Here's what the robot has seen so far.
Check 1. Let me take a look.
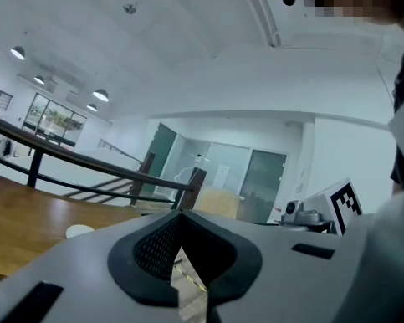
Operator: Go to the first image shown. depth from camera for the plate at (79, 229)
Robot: about 41 cm
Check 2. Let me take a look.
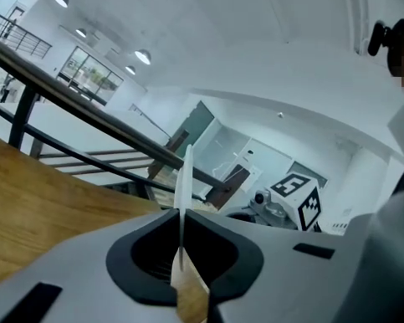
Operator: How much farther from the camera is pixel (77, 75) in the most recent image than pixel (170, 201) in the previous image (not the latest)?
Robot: 185 cm
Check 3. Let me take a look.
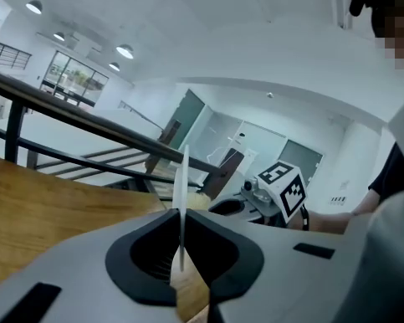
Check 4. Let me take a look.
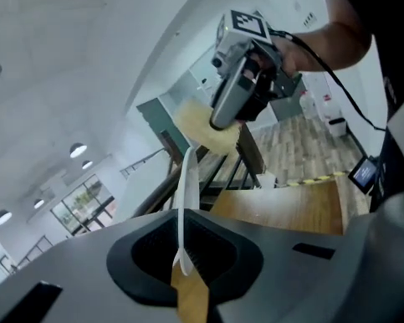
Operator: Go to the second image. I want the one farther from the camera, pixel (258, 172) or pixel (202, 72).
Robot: pixel (258, 172)
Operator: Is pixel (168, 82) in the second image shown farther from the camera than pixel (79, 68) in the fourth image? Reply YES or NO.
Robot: YES
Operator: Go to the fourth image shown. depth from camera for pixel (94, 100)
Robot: about 247 cm
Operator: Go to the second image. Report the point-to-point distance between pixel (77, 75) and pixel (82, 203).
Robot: about 724 cm
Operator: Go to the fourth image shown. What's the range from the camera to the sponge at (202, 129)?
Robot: about 17 cm
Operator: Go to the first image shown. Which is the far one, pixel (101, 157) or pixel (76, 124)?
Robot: pixel (76, 124)
